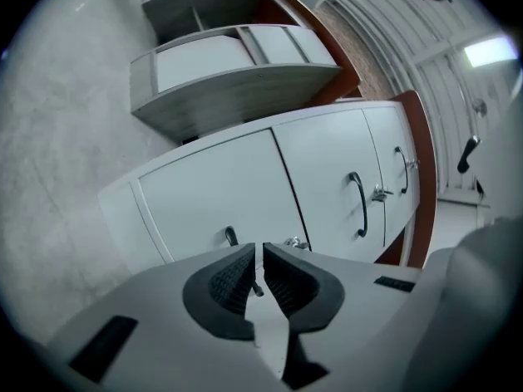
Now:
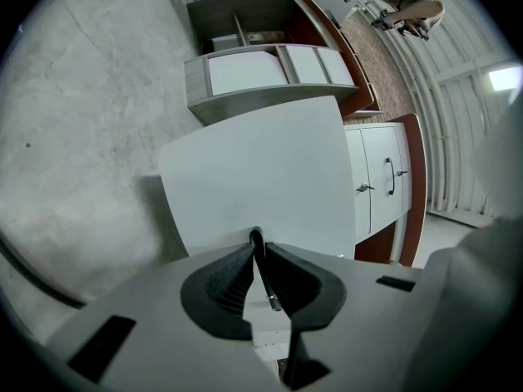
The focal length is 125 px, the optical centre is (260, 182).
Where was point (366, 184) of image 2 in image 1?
[379, 188]
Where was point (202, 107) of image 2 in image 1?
[150, 110]
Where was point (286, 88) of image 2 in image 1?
[253, 71]
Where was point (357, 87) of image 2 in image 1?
[340, 67]
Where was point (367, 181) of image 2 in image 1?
[380, 181]
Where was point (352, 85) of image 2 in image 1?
[334, 65]
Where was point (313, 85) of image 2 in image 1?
[286, 66]
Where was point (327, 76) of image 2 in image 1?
[302, 55]
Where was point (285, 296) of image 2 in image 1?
on the gripper
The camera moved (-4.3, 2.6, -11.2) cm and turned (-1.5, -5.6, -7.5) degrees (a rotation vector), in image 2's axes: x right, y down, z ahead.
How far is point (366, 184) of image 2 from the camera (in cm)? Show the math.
Same point in image 1: (379, 188)
Lens distortion: too large to triangulate
Depth by eye ≈ 27.3 cm
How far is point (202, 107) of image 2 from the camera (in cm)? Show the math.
Same point in image 1: (150, 110)
Lens distortion: too large to triangulate
Depth by eye ≈ 38.1 cm
